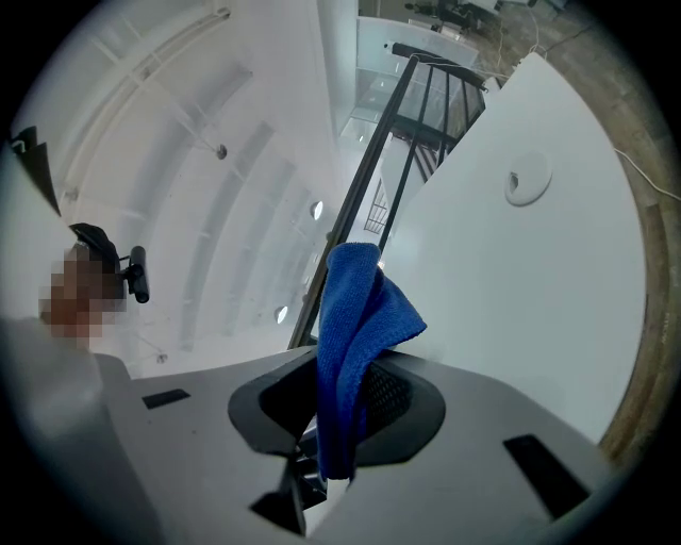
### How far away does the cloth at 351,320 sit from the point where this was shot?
0.3 ft

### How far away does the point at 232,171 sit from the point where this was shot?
8.7 ft

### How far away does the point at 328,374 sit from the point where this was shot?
0.3 ft

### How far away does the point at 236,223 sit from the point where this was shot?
10.8 ft

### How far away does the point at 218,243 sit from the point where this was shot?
9.9 ft

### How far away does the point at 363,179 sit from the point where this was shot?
2.5 ft

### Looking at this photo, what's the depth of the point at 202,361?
9.2 ft

